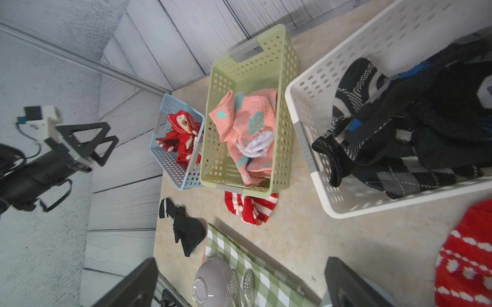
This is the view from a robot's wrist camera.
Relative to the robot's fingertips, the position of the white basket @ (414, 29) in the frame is higher.
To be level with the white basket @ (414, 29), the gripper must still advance 226 mm.
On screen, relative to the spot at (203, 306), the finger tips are higher.
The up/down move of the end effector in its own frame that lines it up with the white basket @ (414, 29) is 136 mm up.
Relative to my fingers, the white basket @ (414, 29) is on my right.
